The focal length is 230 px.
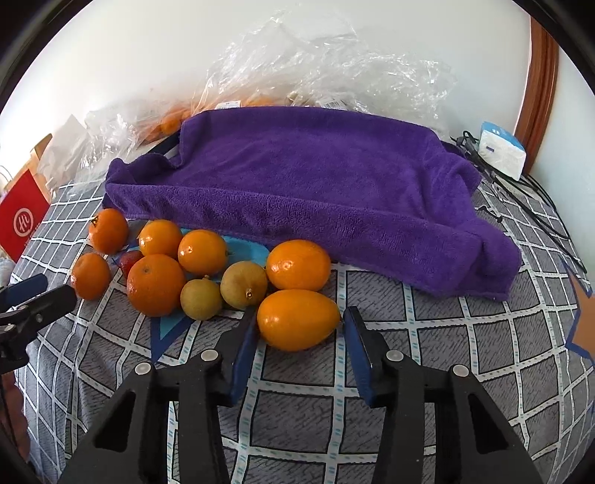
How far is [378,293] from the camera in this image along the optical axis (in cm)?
13.4

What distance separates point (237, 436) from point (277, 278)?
0.09 meters

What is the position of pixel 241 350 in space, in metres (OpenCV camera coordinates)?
(-0.023, 0.037, 0.080)

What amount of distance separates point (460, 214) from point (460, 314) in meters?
0.07

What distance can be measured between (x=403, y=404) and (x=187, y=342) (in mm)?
114

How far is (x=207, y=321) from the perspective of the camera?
124 millimetres

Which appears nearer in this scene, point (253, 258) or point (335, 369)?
point (335, 369)

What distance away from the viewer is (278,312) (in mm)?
103

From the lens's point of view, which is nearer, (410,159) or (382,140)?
(410,159)

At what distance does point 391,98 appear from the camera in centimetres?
29.5

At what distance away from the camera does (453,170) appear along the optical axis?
161mm

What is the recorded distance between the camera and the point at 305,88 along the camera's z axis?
302 millimetres

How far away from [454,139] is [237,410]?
1.545ft

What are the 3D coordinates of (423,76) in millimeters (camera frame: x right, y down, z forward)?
(178, -259, 226)

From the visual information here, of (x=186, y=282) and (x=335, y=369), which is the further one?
(x=186, y=282)

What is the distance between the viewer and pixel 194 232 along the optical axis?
0.13m

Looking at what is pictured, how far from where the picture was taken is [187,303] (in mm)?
113

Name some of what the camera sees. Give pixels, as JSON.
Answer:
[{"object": "orange star", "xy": [584, 320]}, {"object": "plain white wall", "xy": [149, 48]}]
